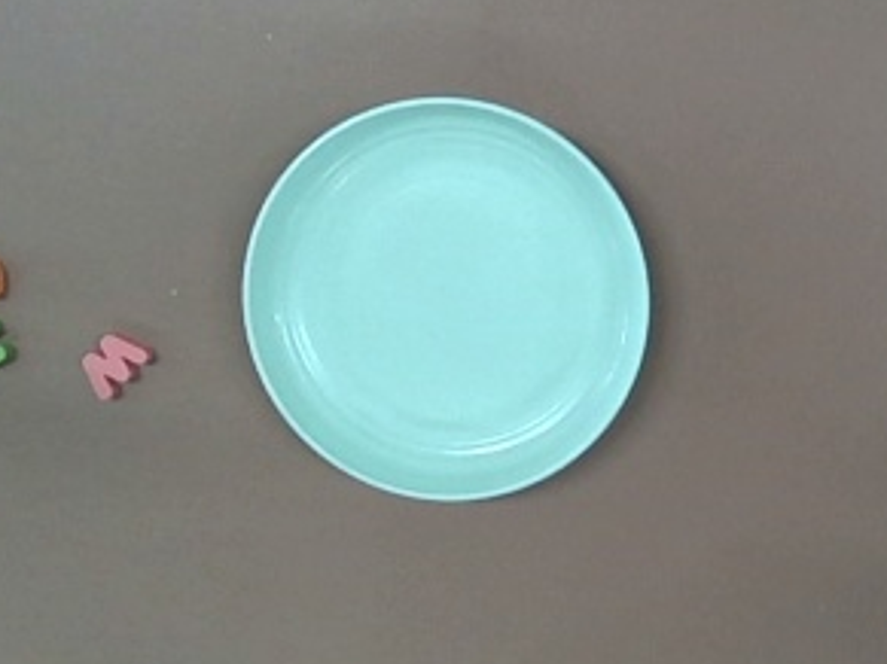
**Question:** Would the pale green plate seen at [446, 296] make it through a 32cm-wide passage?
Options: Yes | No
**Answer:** Yes

